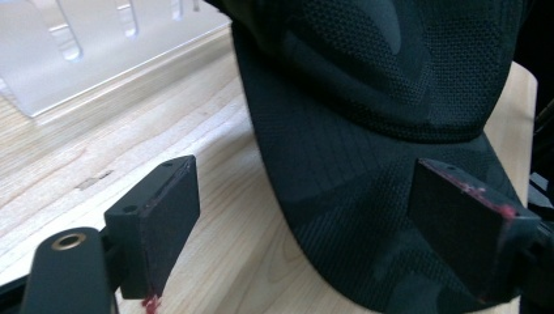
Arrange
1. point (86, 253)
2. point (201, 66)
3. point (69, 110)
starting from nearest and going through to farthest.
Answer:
point (86, 253)
point (69, 110)
point (201, 66)

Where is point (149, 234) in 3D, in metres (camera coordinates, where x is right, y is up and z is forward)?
(-0.031, -0.019, 0.068)

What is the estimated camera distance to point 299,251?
0.545 feet

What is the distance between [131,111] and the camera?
0.187 m

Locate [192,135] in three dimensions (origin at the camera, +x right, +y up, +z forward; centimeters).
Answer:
(-5.7, 1.5, 19.1)

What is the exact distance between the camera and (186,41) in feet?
0.761

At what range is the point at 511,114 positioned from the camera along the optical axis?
316mm

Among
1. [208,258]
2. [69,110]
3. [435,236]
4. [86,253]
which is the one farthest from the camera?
[69,110]

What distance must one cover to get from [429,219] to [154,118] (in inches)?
6.73

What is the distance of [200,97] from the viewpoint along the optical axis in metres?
0.210

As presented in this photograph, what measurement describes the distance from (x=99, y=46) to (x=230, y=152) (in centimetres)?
10.2

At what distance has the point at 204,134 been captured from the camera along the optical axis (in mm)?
194

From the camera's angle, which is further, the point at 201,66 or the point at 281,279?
the point at 201,66

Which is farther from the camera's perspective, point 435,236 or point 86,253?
point 435,236

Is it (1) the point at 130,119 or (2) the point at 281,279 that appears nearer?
(2) the point at 281,279

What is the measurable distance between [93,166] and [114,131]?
27 mm

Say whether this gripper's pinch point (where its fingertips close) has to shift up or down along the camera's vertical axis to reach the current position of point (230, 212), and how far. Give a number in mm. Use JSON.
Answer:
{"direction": "down", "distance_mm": 25}

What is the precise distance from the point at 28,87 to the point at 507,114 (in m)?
0.423

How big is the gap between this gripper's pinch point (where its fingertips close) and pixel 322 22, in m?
0.059

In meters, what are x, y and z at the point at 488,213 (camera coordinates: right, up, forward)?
(0.050, -0.013, 0.066)

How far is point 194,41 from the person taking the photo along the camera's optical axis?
0.239 metres

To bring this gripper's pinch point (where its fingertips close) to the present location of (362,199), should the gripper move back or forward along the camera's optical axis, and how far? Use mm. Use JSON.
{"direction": "forward", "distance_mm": 30}

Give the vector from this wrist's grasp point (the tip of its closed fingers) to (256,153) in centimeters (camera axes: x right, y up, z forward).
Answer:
(-2.4, 1.0, 8.3)

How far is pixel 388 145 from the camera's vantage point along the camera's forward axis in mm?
141

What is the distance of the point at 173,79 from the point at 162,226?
0.542 ft

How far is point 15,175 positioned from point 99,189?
4.1 cm

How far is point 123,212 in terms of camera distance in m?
0.064
